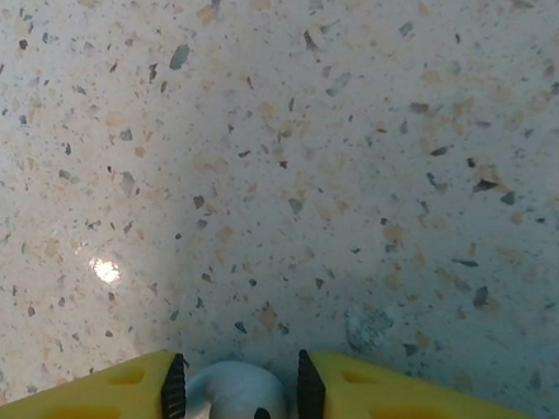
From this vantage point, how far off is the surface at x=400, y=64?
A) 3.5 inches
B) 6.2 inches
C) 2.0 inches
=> A) 3.5 inches
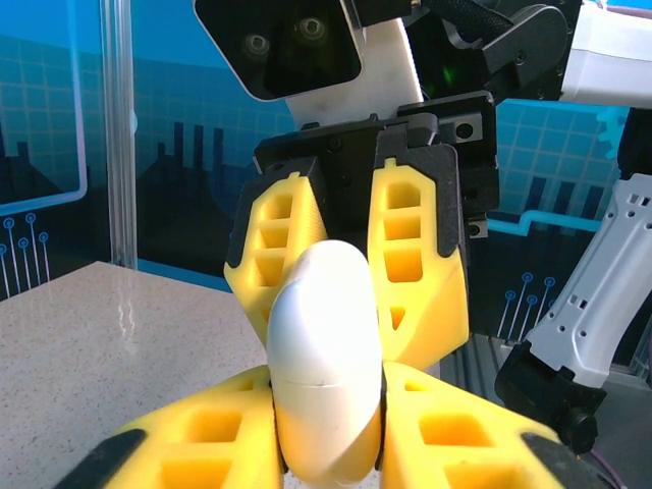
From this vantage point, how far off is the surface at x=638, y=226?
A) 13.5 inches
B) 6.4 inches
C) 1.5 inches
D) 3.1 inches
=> A) 13.5 inches
